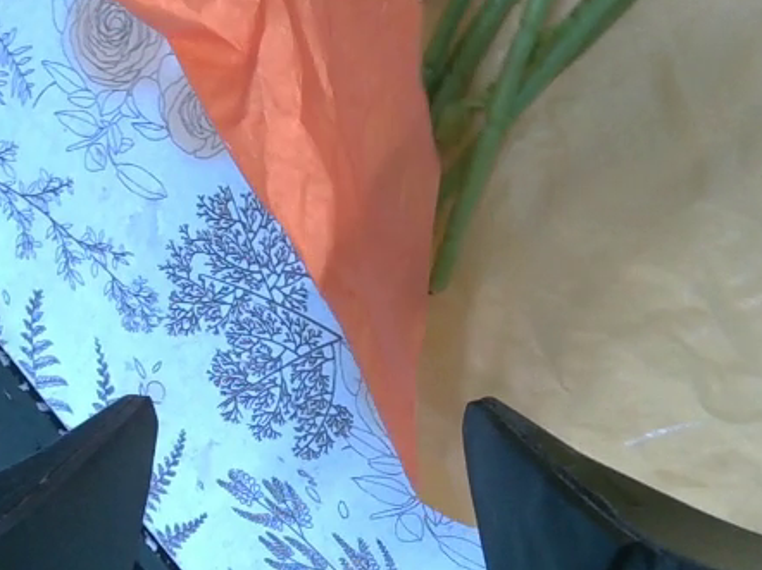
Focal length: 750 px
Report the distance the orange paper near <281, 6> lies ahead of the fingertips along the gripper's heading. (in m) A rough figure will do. 0.10 meters
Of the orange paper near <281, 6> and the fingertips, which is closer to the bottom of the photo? the fingertips
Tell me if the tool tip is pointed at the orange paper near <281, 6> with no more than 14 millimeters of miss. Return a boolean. false
